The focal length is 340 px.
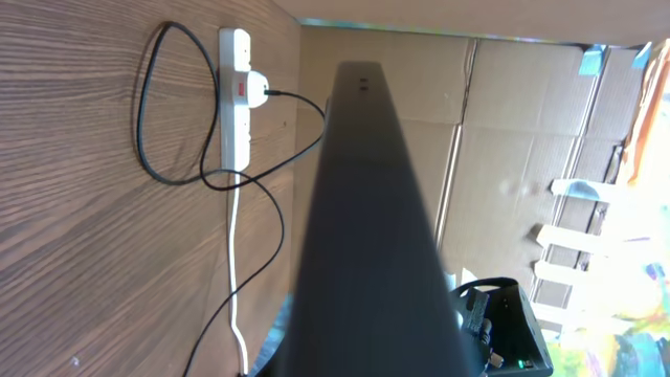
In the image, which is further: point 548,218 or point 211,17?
point 548,218

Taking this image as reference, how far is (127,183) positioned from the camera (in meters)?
0.329

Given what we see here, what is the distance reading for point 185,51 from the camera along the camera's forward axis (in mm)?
399

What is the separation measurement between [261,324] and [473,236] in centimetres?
64.4

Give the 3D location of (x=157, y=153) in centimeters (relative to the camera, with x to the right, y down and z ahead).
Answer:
(-19.4, -3.9, 36.9)

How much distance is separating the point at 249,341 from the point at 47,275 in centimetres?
57.1

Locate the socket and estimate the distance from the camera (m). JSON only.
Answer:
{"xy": [235, 100], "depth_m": 0.482}

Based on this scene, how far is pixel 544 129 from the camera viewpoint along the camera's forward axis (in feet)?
2.907

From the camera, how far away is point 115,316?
33.3cm

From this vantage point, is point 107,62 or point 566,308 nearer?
point 107,62

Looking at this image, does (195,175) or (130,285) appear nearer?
(130,285)

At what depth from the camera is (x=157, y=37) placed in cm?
34.6

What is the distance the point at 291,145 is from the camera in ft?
3.067

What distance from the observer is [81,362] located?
0.298 metres

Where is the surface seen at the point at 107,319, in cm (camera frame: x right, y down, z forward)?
(-21.8, 12.5, 32.2)

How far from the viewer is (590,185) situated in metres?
0.911

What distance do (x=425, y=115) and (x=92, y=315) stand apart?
2.731 ft

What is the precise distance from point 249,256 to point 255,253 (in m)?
0.037
